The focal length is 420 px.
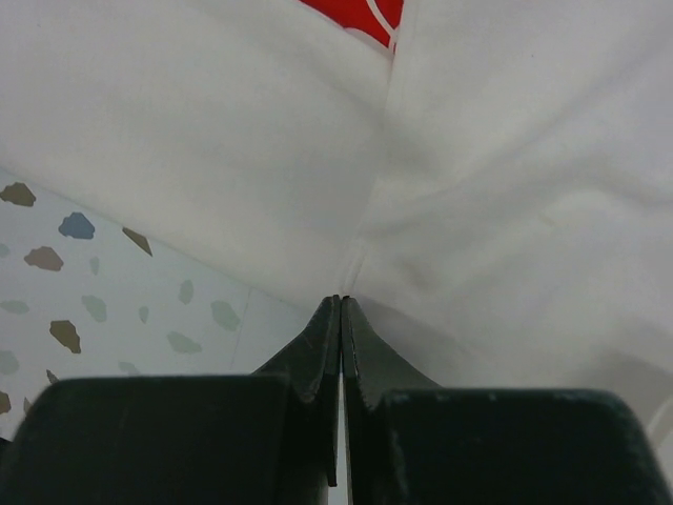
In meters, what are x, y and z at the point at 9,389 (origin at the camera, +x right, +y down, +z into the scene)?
(-0.178, 0.069, 0.217)

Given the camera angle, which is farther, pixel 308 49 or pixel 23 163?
pixel 23 163

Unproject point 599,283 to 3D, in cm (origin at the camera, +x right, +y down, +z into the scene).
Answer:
(9.1, 0.9, 14.6)

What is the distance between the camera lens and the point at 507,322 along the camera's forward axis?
155 mm

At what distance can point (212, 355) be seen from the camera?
0.610 ft

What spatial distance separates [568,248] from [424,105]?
71 mm

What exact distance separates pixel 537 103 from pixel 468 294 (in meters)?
0.07

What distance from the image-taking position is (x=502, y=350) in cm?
15.9

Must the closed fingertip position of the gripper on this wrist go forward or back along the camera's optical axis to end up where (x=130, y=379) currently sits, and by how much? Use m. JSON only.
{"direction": "back", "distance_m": 0.115}

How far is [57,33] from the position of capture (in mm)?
163

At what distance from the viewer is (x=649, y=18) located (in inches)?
4.79

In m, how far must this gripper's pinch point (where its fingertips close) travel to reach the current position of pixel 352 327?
0.04

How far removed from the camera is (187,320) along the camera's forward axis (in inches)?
7.25

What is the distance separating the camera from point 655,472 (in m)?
0.03

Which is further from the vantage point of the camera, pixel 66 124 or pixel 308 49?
pixel 66 124

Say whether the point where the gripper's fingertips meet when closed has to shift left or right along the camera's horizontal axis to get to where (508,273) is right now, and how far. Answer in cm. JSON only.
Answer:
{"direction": "right", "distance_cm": 6.1}

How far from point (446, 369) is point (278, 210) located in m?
0.09

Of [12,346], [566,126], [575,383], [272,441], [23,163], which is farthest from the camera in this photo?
[12,346]

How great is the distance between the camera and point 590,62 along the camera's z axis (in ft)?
0.42

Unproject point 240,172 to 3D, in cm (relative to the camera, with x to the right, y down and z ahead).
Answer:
(-4.1, -3.4, 16.2)

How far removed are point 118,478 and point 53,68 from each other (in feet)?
0.64

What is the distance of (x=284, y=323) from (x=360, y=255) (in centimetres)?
4.5

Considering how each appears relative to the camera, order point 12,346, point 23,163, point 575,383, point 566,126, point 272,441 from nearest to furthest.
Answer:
point 272,441
point 566,126
point 575,383
point 23,163
point 12,346

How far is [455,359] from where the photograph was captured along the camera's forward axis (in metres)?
0.16

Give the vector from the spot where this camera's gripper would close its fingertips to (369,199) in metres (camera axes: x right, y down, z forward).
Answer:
(0.011, -0.040, 0.005)

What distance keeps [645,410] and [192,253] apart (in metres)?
0.19

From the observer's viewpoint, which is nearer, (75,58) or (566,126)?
(566,126)
